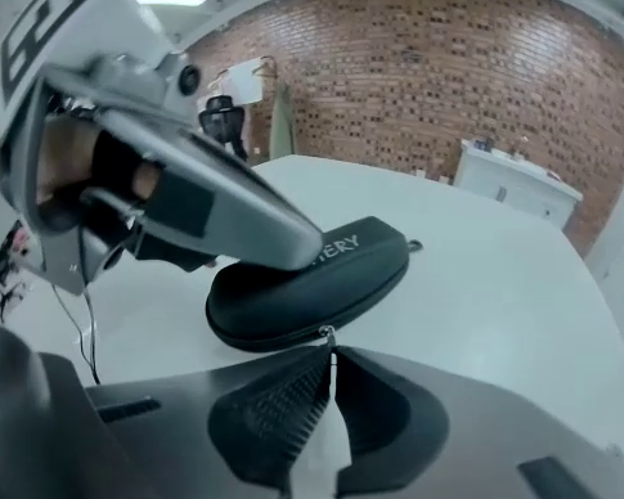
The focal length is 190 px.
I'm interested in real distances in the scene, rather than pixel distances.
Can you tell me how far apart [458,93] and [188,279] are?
2095 millimetres

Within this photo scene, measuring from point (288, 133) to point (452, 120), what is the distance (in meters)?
1.56

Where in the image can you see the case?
[304, 288]

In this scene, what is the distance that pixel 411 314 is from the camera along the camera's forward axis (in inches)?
5.98

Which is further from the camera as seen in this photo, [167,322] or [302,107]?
[302,107]

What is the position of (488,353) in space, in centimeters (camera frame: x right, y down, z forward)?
(14.1, 8.5, 11.0)

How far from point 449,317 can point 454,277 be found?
5.8 centimetres

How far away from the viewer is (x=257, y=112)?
7.318ft

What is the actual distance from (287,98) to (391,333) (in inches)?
86.87

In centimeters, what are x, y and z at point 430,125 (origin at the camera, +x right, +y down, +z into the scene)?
(103.4, -112.6, 138.8)

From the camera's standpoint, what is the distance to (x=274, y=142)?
181.2 centimetres

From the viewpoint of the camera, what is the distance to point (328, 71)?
1.57m

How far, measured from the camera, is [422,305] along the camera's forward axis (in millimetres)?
158

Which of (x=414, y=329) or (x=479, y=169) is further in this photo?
(x=479, y=169)

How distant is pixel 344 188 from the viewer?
0.38 meters

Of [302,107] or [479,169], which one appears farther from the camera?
[302,107]

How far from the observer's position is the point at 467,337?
125mm

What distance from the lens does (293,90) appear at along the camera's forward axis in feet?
6.15
